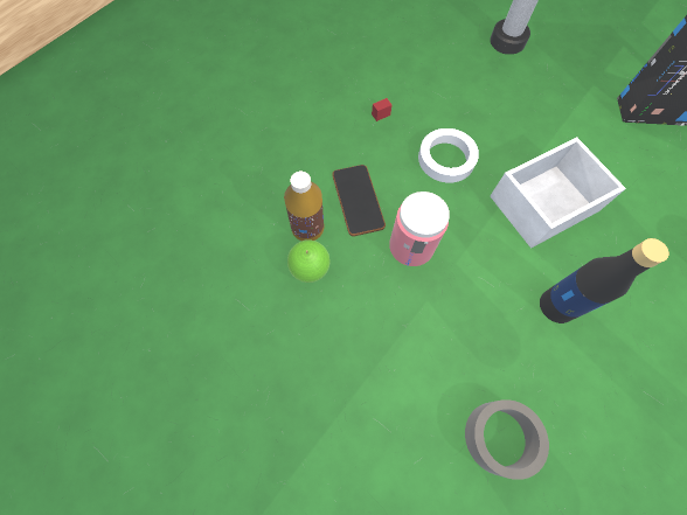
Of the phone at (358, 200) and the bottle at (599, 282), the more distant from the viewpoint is the phone.
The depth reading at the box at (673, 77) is 74.3 centimetres.
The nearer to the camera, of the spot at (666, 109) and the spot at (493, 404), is the spot at (493, 404).
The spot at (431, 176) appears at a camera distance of 79.3 centimetres.
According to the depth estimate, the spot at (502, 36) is 89.5 centimetres from the camera.
